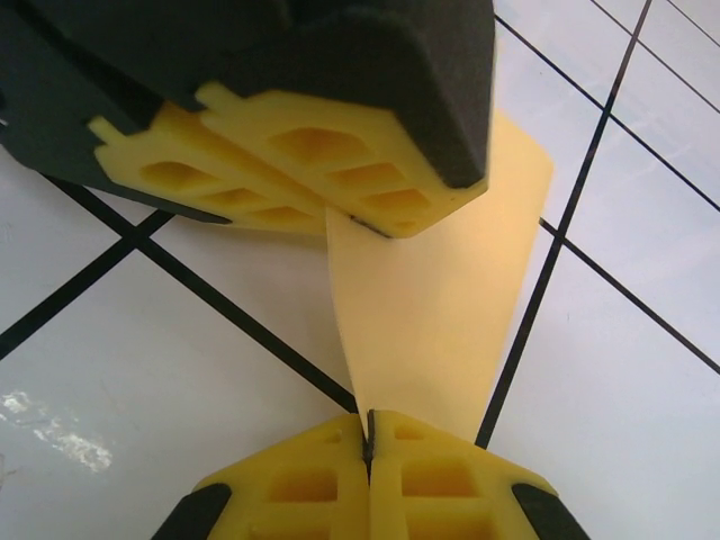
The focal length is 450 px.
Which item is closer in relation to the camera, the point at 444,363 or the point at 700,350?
the point at 444,363

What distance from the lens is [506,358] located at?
0.132 metres

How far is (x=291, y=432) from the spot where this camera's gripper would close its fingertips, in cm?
1.8

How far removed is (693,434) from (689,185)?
0.444ft

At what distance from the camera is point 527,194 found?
16.6 cm

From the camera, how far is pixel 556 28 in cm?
23.7

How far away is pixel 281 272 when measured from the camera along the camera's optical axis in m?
0.115

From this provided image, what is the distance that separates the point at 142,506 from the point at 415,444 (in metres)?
0.053

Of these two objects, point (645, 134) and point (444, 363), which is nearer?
point (444, 363)

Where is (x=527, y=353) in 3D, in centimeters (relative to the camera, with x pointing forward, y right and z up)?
(13.6, 5.1, -2.4)

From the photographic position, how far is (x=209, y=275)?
0.107 meters

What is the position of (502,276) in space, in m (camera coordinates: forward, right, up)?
(0.143, 0.046, 0.000)

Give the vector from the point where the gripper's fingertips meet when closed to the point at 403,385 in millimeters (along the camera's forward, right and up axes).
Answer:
(19, 9, 7)

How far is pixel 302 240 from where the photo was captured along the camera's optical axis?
121mm

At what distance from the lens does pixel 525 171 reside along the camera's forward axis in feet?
0.561

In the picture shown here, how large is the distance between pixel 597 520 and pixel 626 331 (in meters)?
0.067

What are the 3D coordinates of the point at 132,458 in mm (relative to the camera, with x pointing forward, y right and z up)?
(86, -44, -36)

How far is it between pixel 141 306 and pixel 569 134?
18.8 centimetres

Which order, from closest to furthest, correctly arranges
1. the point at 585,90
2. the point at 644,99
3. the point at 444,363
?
the point at 444,363, the point at 585,90, the point at 644,99

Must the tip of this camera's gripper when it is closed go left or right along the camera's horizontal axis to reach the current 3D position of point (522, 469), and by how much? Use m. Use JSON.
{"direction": "right", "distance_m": 0.023}

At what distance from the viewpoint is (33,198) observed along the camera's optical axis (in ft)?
0.322

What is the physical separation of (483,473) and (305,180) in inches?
2.00

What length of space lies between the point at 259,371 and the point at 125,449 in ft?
0.099

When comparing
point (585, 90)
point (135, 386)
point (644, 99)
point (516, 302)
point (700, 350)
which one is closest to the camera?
point (135, 386)

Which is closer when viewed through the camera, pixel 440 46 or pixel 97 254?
pixel 440 46

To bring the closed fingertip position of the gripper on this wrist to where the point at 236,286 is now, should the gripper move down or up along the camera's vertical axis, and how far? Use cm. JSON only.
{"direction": "up", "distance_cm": 3.2}

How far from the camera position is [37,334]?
88 mm
